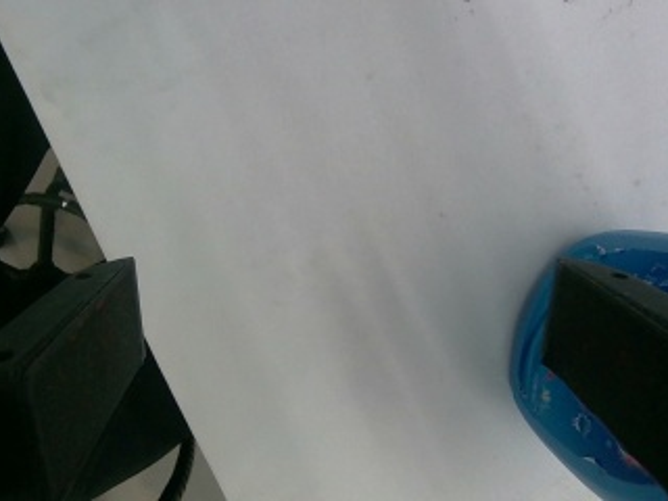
> I want to know how far the spot at pixel (456, 412) is from the spot at pixel (353, 230). [metres]
Going straight from the spot at pixel (456, 412) to the spot at pixel (353, 230) covers 0.093 metres.
> Say the depth of the spot at pixel (428, 380). [metres]
Looking through the camera, the spot at pixel (428, 380) is about 0.205 metres away.
> is the camera less than 0.1 metres away from the spot at pixel (552, 226)
No.
> Is the spot at pixel (138, 124) less than 0.44 metres out from the lens?
Yes.
